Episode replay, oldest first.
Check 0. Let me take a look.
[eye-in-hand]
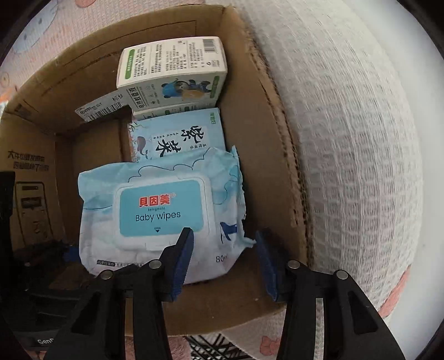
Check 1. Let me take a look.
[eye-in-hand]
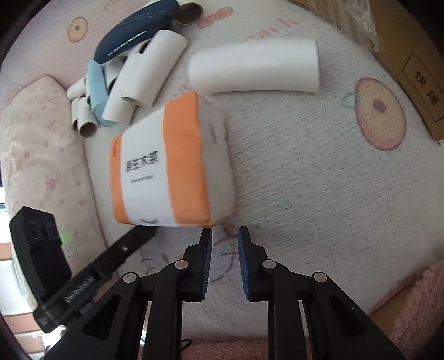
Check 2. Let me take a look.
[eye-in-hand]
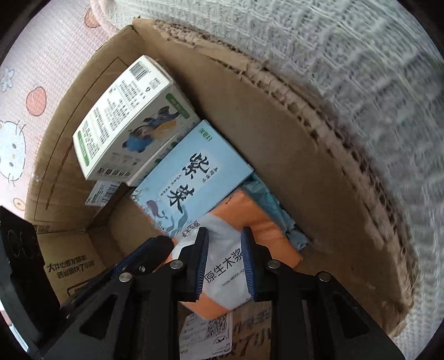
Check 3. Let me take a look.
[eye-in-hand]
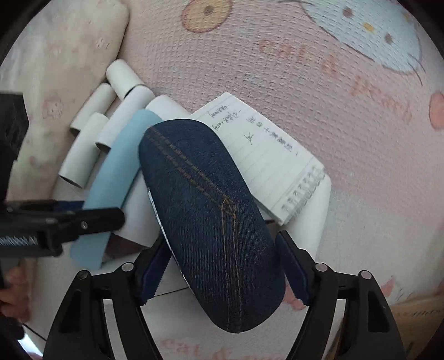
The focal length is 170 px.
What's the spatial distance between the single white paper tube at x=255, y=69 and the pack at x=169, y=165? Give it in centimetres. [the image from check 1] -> 8.4 cm
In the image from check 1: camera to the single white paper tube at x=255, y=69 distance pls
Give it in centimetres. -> 9.3 cm
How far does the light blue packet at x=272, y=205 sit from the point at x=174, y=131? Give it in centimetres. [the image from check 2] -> 10.6 cm
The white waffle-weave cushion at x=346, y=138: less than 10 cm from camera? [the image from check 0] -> yes
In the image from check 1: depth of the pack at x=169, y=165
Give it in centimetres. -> 9.6 cm
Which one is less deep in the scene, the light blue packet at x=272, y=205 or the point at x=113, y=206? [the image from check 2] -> the light blue packet at x=272, y=205
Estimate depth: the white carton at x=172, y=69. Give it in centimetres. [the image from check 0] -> 11.3 cm
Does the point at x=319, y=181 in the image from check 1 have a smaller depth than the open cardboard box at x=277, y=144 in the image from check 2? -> no
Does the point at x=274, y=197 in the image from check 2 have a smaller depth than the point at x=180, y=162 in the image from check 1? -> no
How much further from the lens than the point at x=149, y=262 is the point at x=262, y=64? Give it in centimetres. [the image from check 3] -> 7.3 cm
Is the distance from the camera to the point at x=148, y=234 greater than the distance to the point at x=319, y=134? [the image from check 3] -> no
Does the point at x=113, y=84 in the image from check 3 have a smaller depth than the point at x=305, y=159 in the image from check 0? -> no
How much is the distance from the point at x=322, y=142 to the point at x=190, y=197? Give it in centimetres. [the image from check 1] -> 9.3 cm
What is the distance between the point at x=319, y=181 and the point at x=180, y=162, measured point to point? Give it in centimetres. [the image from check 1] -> 9.0 cm
